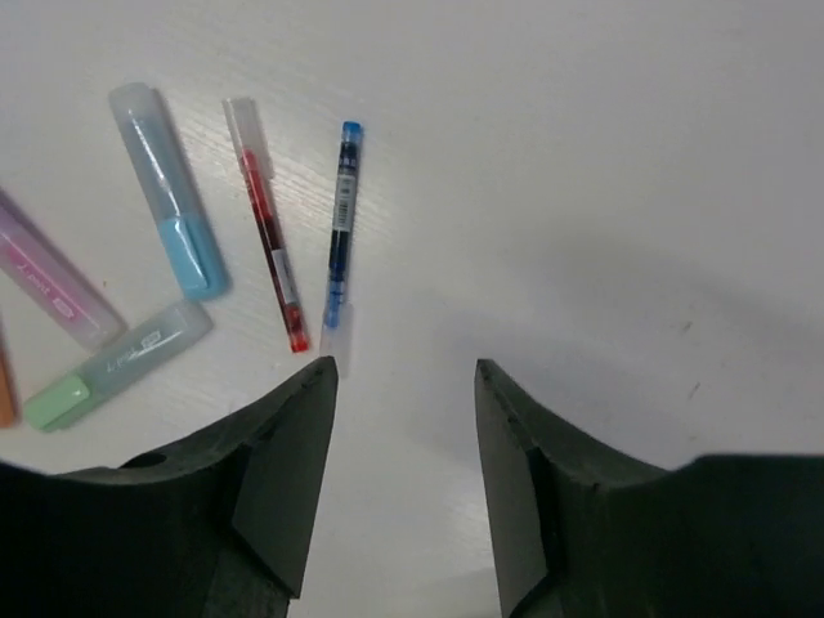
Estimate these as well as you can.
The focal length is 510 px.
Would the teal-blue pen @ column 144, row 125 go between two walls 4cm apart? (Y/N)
Y
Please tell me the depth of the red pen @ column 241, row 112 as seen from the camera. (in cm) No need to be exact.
That's 27cm.
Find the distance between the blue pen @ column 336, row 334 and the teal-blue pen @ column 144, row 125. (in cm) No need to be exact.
Somewhere around 15cm.
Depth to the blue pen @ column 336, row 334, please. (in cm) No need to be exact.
29cm, roughly.
